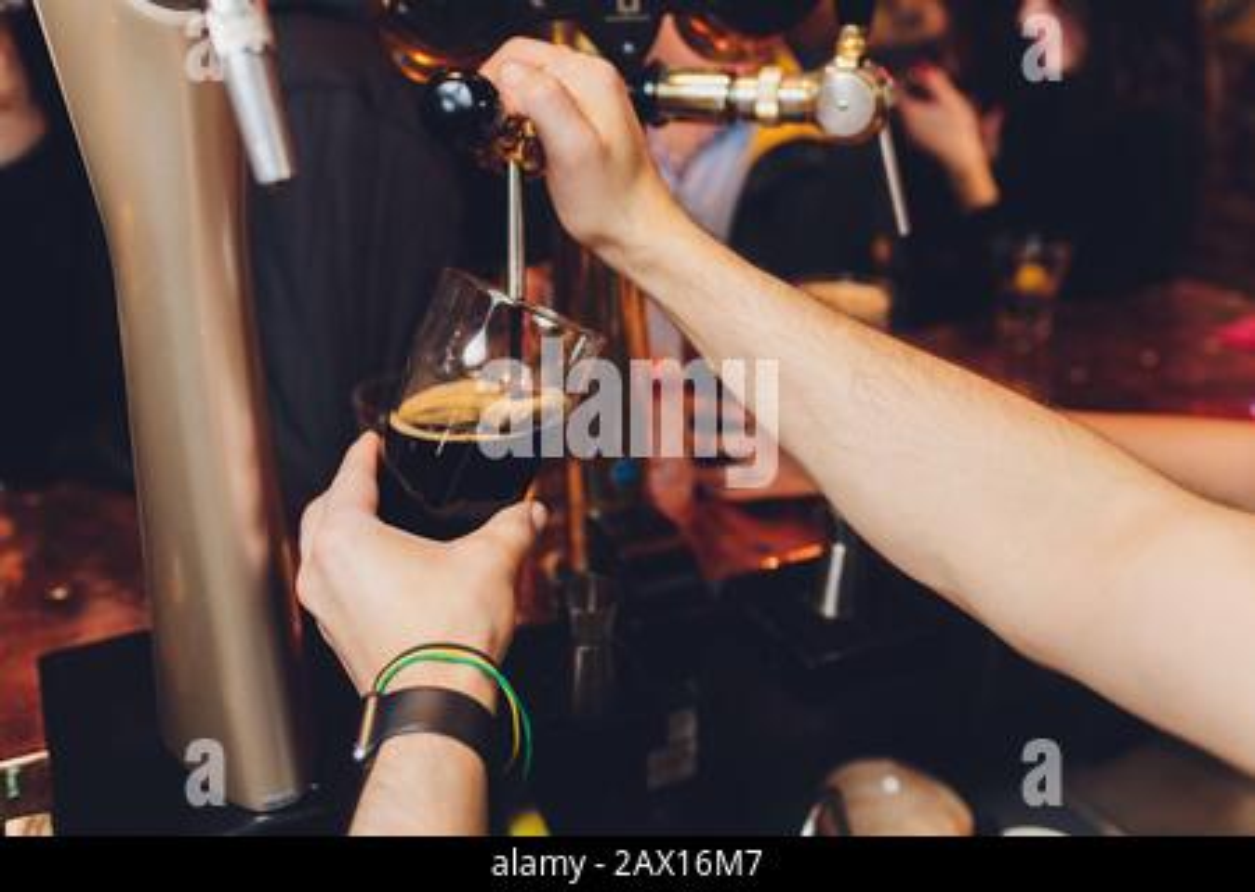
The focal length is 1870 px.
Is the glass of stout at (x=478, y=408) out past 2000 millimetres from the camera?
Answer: no
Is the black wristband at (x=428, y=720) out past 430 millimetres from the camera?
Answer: yes
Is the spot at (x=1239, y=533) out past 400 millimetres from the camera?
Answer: yes
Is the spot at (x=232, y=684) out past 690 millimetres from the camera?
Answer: yes
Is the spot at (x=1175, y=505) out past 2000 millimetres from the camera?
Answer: no
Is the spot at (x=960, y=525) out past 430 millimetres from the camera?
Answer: yes
